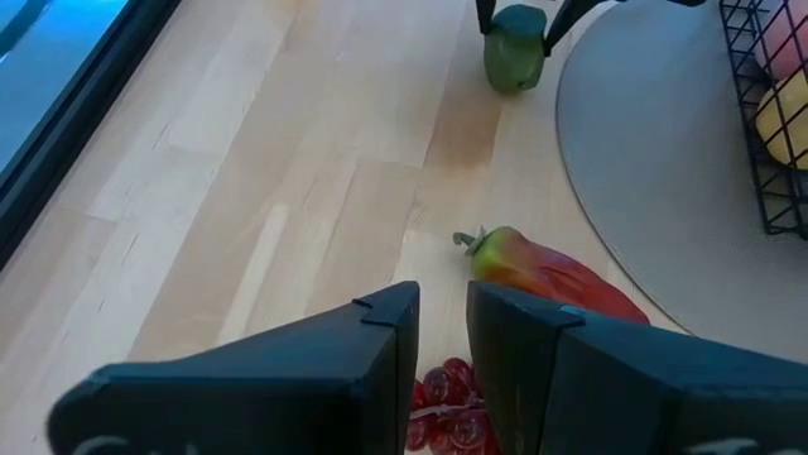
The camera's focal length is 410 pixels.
Input: The chili at (549, 271): left or right of the hand?
Output: Right
